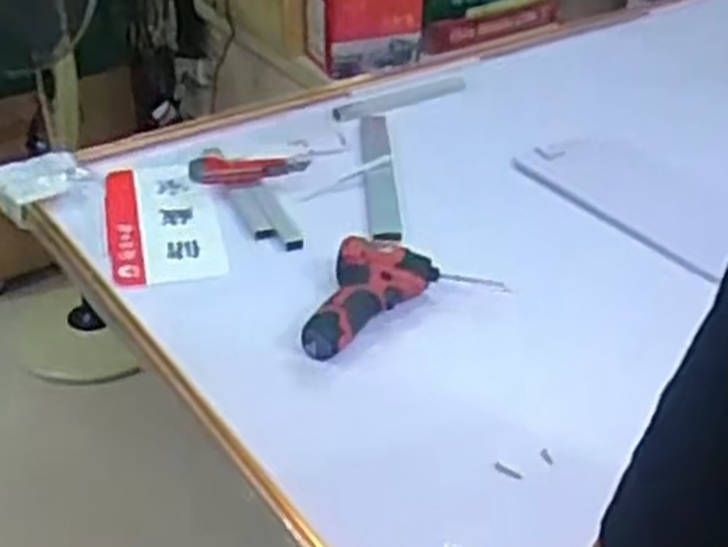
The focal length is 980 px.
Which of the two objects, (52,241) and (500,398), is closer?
(500,398)

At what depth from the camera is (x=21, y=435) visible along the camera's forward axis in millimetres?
2297

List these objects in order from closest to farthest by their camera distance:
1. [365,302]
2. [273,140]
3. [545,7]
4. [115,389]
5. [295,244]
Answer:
1. [365,302]
2. [295,244]
3. [273,140]
4. [545,7]
5. [115,389]

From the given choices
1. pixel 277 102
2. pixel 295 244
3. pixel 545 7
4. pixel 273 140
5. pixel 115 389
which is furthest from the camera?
pixel 115 389

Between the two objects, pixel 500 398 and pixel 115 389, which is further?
pixel 115 389

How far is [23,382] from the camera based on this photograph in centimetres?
224.7

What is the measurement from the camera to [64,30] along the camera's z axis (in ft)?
7.12

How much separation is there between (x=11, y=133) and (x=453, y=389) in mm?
1804

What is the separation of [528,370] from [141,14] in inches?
68.19

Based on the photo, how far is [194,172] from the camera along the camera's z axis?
1395 mm

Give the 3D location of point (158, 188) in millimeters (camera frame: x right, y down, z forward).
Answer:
(-298, -124, 1437)

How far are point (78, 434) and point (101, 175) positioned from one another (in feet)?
3.56

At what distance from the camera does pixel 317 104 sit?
5.426 ft

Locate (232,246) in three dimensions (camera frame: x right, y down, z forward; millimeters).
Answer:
(-171, -35, 1289)

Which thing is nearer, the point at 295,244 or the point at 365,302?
the point at 365,302

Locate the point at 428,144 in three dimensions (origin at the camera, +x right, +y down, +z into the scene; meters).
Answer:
(0.103, -0.205, 1.564)

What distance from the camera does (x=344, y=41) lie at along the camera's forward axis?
1.73 metres

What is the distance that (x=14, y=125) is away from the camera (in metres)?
2.54

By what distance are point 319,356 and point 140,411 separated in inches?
56.33

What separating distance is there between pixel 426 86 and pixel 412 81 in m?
0.03

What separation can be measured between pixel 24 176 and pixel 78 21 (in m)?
0.91

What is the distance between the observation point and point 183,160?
59.26 inches

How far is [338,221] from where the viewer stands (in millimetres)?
1345
